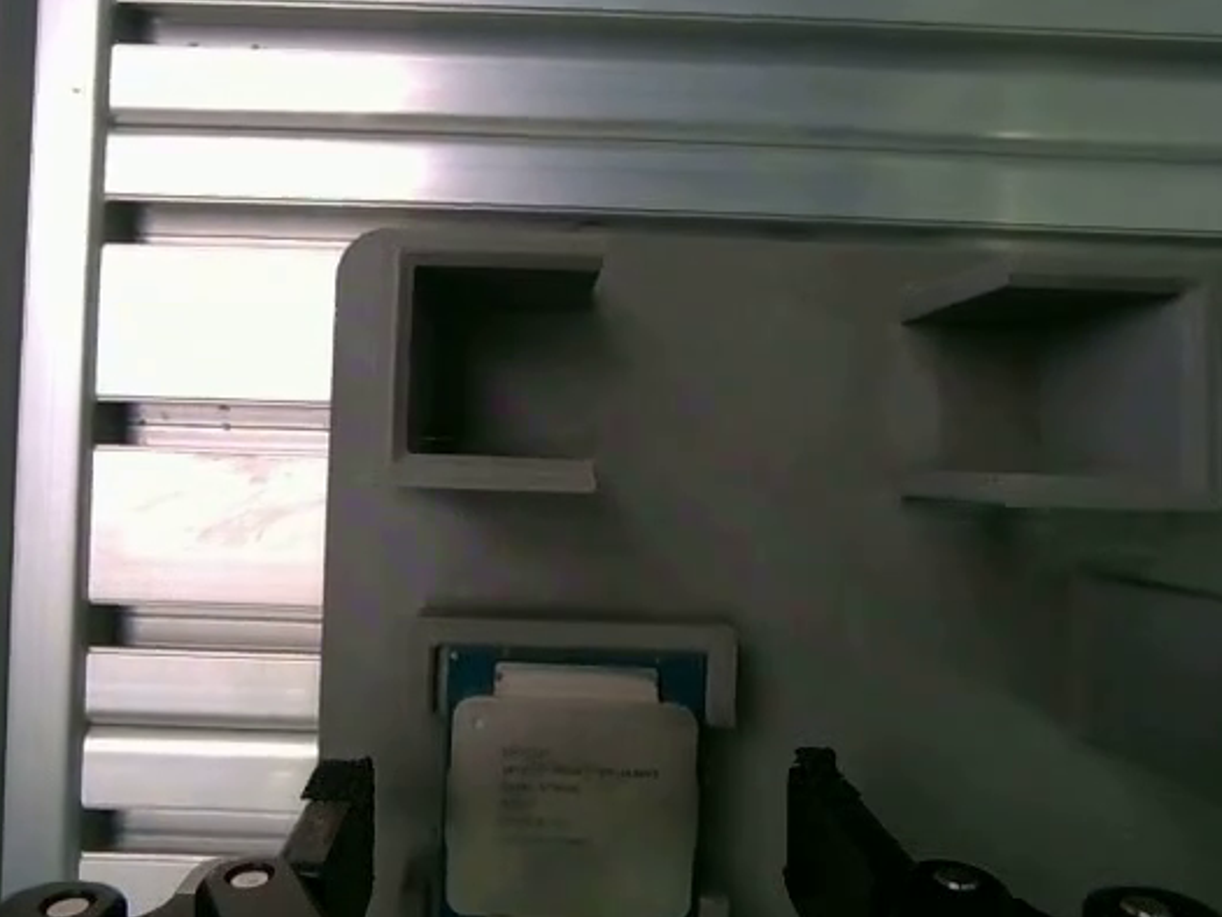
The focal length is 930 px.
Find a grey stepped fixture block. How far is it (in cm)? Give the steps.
Pixel: (1074, 380)
Endpoints: (934, 388), (1220, 388)
Apparent span = 1220 - 934 = 286 px
True span ≈ 4.7 cm
Distance = focal length × true span / apparent span = 930 × 4.7 / 286 = 15.3 cm
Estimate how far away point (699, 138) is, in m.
0.184
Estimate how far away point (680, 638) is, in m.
0.163
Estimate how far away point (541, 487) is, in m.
0.137
